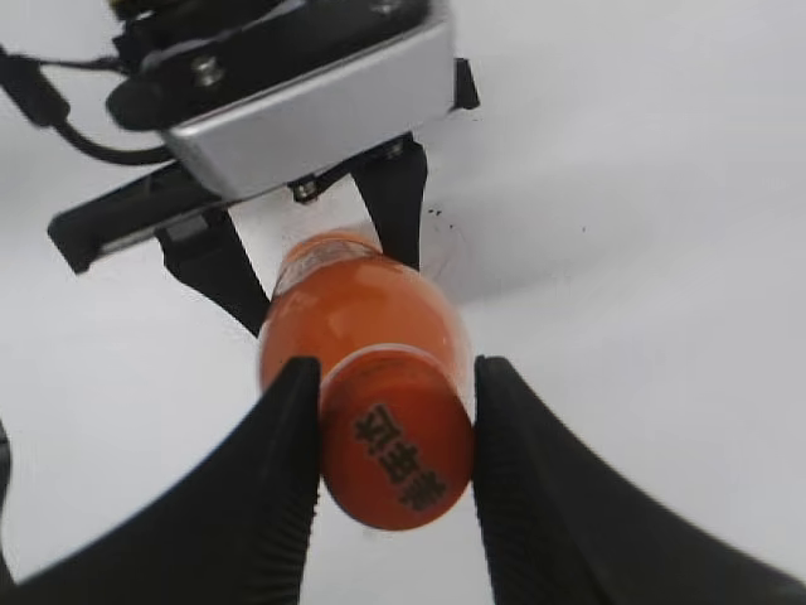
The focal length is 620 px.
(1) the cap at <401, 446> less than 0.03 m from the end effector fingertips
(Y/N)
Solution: Y.
